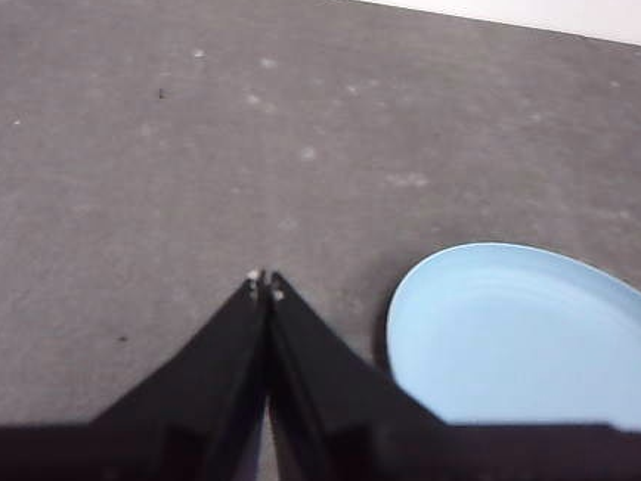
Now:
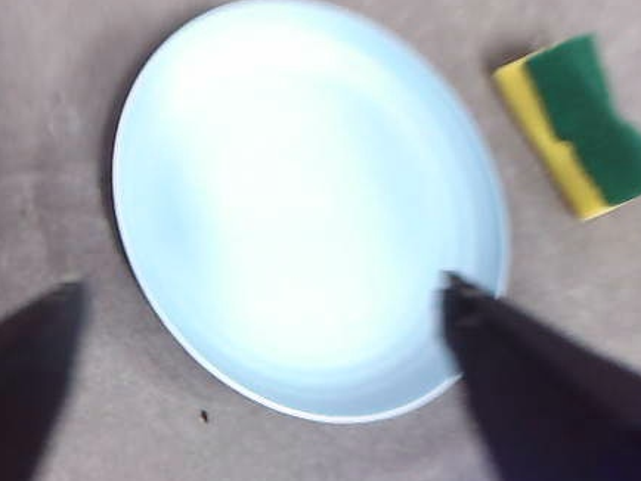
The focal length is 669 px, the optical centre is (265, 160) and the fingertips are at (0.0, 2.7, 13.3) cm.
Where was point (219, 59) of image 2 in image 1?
[473, 281]
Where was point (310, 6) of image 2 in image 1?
[552, 255]
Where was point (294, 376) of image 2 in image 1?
out of view
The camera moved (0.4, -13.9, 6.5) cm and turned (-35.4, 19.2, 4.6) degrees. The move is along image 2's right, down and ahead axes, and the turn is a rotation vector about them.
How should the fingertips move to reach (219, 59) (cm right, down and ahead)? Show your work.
In image 1: (473, 281)
Lens distortion: small
With the camera's turn undone = (473, 281) rotated by (35.4, -19.2, -4.6) degrees = (235, -163)
Parallax in y = -163 - 59 = -222 px
Pixels from centre = -163 - 160 = -323 px
Depth = (focal length * move down - pixels from centre * move ahead) / parallax = (669 * (-13.9) - (-323) * 6.5) / (-222) = (-9299.1 - (-2099.5)) / (-222) = -7199.6 / (-222) = 32.4 cm
Right of the camera = (x - centre x) * depth / focal length = (219 - 265) * 32.4 / 669 = -2.2 cm
Down from the camera = (y - centre y) * depth / focal length = (59 - 160) * 32.4 / 669 = -4.9 cm
From the fingertips = (right, down, depth) - fingertips = (-2.2, -4.9, 32.4) - (0.0, 2.7, 13.3) = (-2.2, -7.6, 19.1) cm
Between the fingers? no
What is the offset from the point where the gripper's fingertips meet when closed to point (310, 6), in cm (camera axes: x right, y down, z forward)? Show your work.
In image 1: (552, 255)
Lens distortion: small
With the camera's turn undone = (552, 255) rotated by (35.4, -19.2, -4.6) degrees = (313, -195)
Parallax in y = -195 - 6 = -201 px
Pixels from centre = -195 - 160 = -355 px
Depth = (focal length * move down - pixels from centre * move ahead) / parallax = (669 * (-13.9) - (-355) * 6.5) / (-201) = (-9299.1 - (-2307.5)) / (-201) = -6991.6 / (-201) = 34.8 cm
Right of the camera = (x - centre x) * depth / focal length = (310 - 265) * 34.8 / 669 = 2.3 cm
Down from the camera = (y - centre y) * depth / focal length = (6 - 160) * 34.8 / 669 = -8.0 cm
From the fingertips = (right, down, depth) - fingertips = (2.3, -8.0, 34.8) - (0.0, 2.7, 13.3) = (2.3, -10.7, 21.5) cm
Between the fingers? no
